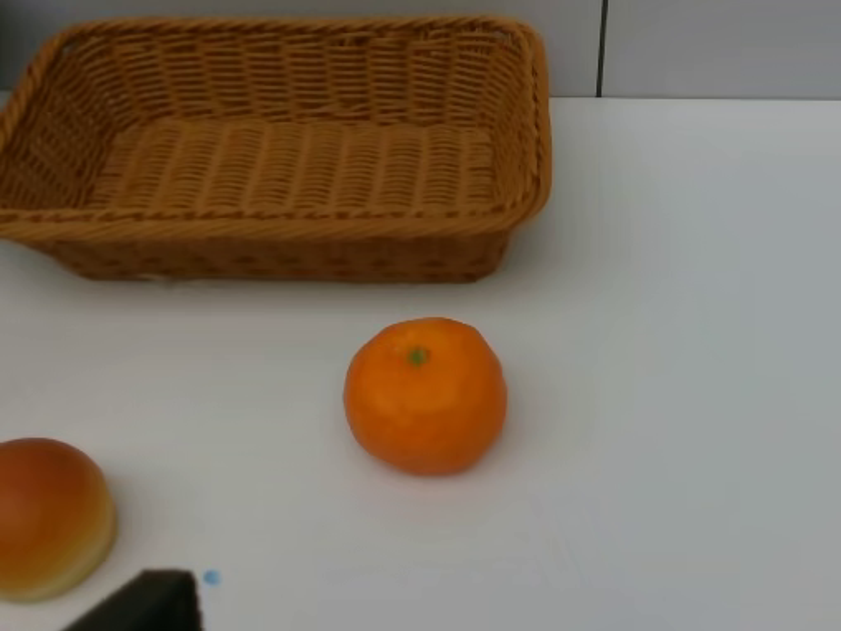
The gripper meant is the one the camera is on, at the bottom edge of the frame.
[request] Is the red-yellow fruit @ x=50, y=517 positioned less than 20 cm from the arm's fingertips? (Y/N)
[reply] N.
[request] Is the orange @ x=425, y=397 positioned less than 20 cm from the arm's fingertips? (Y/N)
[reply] N.
